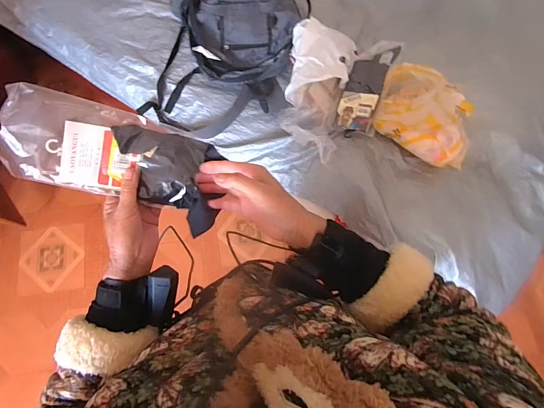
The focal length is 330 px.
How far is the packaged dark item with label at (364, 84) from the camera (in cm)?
77.3
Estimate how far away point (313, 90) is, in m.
0.745
